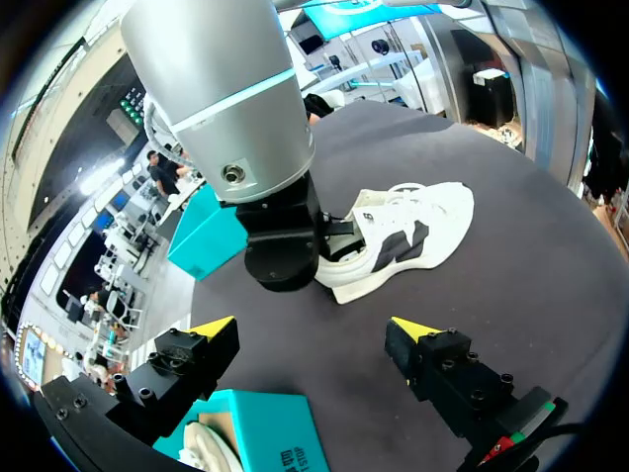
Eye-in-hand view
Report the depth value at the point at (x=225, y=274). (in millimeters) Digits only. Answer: 540
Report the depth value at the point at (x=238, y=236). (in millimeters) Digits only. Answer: 534
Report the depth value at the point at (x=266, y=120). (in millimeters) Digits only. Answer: 103
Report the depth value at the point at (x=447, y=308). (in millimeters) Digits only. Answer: 231
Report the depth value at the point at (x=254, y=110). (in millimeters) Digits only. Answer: 95
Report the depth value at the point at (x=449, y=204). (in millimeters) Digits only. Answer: 251
